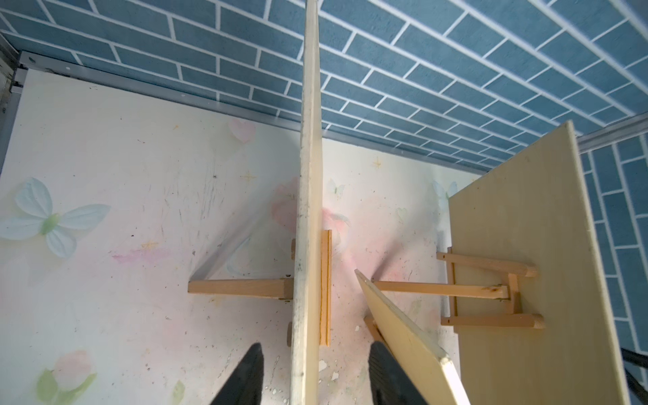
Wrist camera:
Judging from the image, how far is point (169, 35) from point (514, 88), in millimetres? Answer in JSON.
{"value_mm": 606}
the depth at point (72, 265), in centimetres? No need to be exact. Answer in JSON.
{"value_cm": 33}
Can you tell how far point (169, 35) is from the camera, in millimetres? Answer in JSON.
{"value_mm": 334}
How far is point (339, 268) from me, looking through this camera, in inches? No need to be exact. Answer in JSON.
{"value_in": 19}
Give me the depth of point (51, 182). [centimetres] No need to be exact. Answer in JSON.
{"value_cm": 34}
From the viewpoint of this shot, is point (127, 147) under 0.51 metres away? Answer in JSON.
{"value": true}
